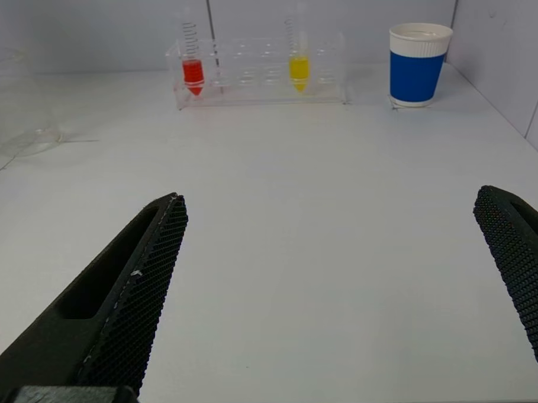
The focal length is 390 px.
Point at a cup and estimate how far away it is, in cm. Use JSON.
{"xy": [420, 40], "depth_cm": 45.4}
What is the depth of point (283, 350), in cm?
23.8
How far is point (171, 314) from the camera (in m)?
0.263
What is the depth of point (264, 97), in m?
0.544
